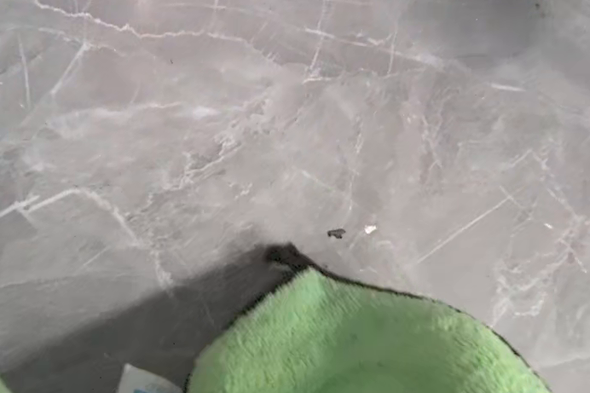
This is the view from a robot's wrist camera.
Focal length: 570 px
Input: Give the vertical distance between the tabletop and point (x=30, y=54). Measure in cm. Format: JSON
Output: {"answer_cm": 0.0}
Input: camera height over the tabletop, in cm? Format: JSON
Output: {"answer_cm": 22.7}
